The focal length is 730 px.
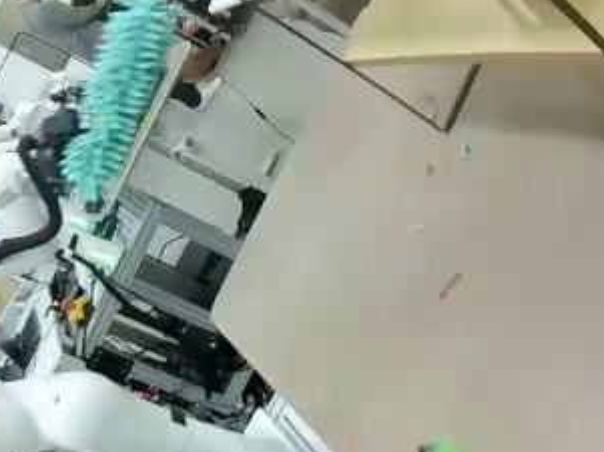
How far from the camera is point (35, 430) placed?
34.34 inches

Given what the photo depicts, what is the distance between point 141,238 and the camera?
2.336 metres

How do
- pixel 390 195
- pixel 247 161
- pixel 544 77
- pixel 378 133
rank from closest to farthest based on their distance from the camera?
pixel 544 77, pixel 390 195, pixel 378 133, pixel 247 161

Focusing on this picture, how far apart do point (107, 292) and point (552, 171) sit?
1867 millimetres

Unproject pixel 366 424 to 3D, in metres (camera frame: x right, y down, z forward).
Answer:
(0.070, 0.206, 0.735)

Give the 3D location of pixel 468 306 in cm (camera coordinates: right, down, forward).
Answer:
(16.2, 7.6, 68.7)

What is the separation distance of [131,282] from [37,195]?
4.534 ft

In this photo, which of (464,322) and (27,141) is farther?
(27,141)

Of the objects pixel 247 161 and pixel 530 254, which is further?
pixel 247 161

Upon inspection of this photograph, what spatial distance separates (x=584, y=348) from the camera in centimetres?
54.7

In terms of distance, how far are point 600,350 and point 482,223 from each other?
219 mm

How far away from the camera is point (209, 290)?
295.0 cm

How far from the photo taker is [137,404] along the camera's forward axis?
36.99 inches

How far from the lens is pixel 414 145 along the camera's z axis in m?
0.896

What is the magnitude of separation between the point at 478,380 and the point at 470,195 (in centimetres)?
21.4

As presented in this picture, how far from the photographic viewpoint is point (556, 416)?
53.8 centimetres

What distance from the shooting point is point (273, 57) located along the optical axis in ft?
13.989

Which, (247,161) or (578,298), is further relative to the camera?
(247,161)

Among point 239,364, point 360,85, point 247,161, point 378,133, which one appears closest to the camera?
point 378,133

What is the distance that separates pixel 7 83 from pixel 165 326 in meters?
3.540

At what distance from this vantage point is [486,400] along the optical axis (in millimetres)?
611

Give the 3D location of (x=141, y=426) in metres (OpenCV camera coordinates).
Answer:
(-0.211, 0.268, 0.922)

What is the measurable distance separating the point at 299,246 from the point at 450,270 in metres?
0.340
